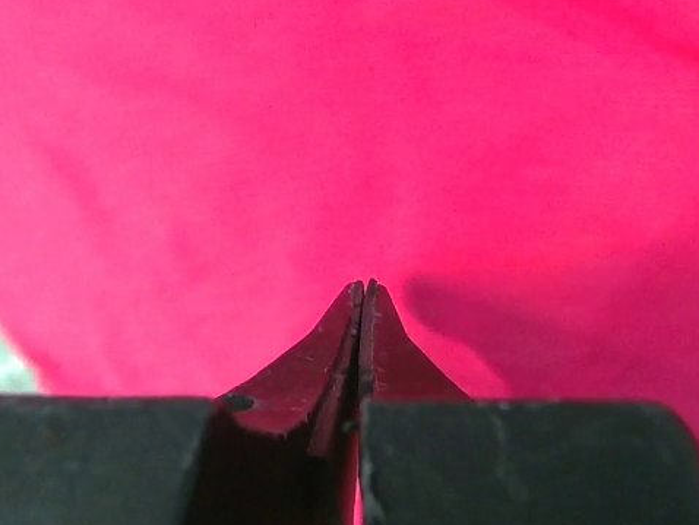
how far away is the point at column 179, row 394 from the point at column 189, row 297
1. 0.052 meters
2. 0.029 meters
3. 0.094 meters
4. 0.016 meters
1.
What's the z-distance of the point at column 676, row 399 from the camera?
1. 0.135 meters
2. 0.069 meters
1.
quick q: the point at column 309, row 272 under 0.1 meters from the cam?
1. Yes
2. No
2.
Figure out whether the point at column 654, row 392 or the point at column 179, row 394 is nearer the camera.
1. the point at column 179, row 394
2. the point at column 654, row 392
2.
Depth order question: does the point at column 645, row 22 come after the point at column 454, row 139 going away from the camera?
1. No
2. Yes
1.
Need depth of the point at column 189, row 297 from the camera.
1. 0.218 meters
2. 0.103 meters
1.
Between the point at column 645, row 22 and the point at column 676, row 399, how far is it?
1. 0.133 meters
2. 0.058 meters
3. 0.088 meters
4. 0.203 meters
3.
